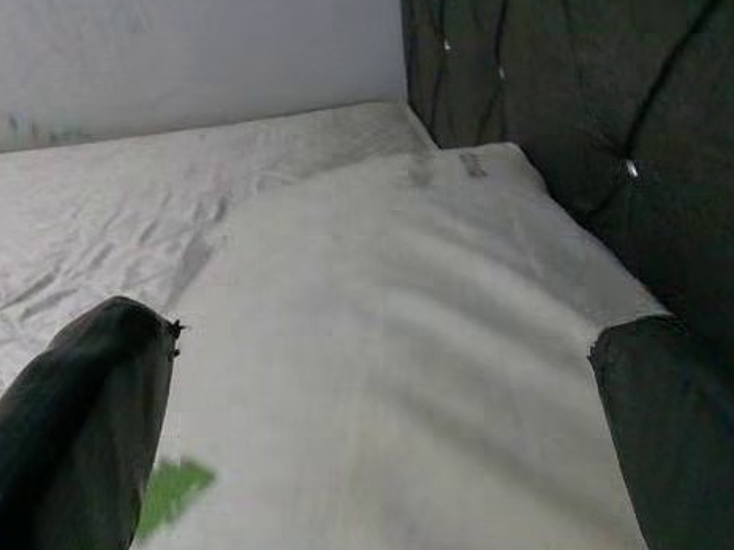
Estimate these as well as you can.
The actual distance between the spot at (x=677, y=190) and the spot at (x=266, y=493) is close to 268 millimeters.
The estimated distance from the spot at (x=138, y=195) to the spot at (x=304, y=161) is 275 millimeters.
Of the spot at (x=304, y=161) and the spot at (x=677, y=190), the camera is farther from the spot at (x=304, y=161).
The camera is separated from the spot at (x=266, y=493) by 222 millimeters.
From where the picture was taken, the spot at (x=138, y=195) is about 1028 millimeters away.
